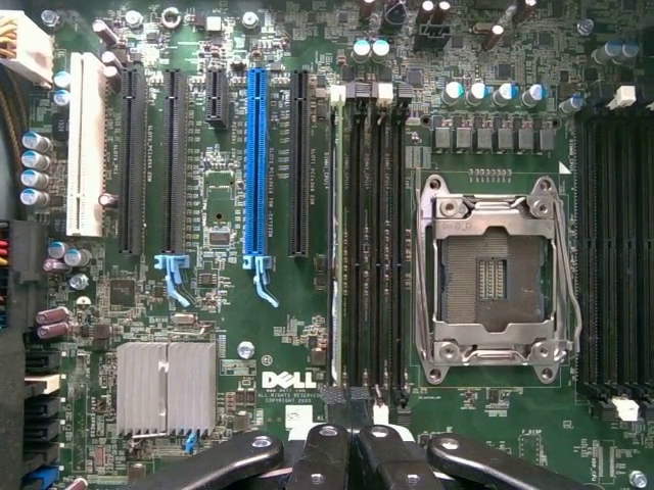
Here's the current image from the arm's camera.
Tell me how far into the scene the motherboard at pixel (306, 337) sits, measured from the camera. Answer: The camera is 20.0 cm from the motherboard at pixel (306, 337).
Tell me how far into the scene the bare CPU socket at pixel (491, 272) sits, measured from the camera. Answer: The camera is 20.0 cm from the bare CPU socket at pixel (491, 272).
Tell me how far into the scene the round silver pivot screw at pixel (263, 442) sits, measured from the camera. Answer: The camera is 8.4 cm from the round silver pivot screw at pixel (263, 442).
Tell me how far into the scene pixel (79, 350) sits, measured from the camera. Answer: The camera is 19.8 cm from pixel (79, 350).
